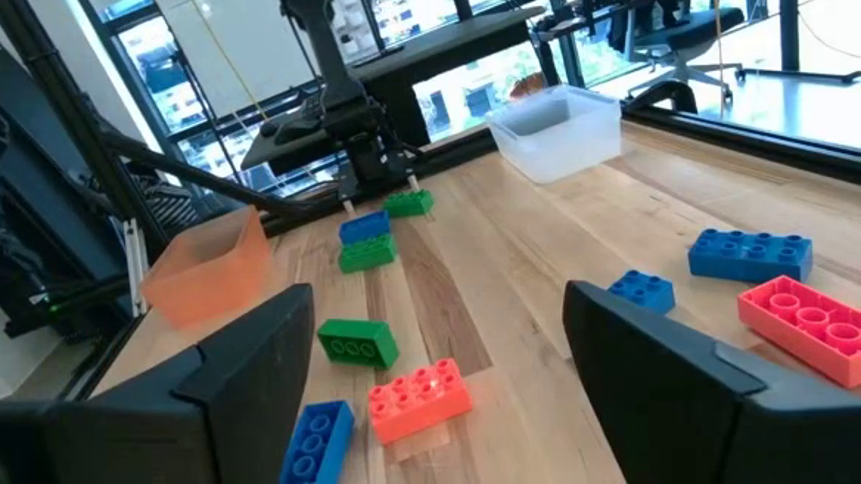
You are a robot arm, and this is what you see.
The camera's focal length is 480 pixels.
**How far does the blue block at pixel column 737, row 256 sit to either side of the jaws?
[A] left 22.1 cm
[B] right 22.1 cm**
[B]

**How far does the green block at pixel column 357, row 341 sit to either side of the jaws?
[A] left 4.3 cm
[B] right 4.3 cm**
[A]

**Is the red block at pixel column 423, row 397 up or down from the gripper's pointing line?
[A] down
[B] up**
[A]

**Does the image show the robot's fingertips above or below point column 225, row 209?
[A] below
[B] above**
[A]

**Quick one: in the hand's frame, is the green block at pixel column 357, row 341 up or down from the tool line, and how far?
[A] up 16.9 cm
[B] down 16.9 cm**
[B]

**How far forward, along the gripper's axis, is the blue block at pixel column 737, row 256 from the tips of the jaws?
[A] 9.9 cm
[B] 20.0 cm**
[B]

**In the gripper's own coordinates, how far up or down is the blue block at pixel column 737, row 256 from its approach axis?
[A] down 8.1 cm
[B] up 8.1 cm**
[A]

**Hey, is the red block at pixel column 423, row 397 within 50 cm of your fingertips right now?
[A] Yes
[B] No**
[A]

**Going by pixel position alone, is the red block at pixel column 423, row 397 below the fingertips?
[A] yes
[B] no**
[A]

